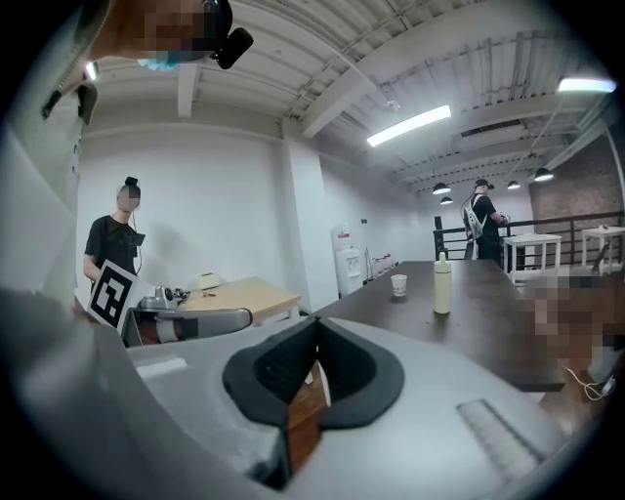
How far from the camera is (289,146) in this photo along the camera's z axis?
5.454 ft

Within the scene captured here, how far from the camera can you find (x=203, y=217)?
4.229 ft

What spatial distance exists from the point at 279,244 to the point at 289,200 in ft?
1.864

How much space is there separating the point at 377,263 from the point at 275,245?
7.057ft

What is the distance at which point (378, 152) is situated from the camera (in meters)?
2.693

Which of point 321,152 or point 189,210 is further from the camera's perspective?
point 321,152

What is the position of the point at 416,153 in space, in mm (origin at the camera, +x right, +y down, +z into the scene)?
(2449, -2295, 2873)

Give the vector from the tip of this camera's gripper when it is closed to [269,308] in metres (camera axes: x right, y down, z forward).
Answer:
(-0.249, 0.274, 0.620)

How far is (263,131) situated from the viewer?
159.2 centimetres

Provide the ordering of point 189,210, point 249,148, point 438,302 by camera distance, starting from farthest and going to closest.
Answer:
point 249,148
point 189,210
point 438,302

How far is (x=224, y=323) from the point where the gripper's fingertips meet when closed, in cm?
10.1

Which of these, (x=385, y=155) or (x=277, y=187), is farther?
(x=385, y=155)

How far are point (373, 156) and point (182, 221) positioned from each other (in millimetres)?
3495

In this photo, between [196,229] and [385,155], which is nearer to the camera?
[196,229]

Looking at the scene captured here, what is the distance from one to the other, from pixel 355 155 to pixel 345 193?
1023 mm

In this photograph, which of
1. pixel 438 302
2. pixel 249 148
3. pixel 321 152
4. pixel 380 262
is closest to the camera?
pixel 438 302

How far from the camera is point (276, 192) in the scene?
5.941 ft

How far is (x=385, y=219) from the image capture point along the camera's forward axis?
3505 mm

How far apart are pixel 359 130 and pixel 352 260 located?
2227 mm

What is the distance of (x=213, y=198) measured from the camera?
134.8 centimetres

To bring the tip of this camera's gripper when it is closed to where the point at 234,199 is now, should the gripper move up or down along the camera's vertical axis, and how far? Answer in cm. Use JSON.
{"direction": "up", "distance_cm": 58.2}

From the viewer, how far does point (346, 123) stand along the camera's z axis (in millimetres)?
1960

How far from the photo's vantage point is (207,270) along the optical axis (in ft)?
4.243

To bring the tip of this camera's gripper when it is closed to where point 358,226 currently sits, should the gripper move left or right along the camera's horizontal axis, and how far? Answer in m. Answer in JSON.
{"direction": "right", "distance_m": 0.826}

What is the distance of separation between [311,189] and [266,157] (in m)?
0.754

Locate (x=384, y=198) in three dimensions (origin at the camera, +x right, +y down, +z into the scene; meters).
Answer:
(1.751, -1.253, 3.558)

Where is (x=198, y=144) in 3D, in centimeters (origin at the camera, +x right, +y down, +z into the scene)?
(-135.3, -117.2, 120.2)
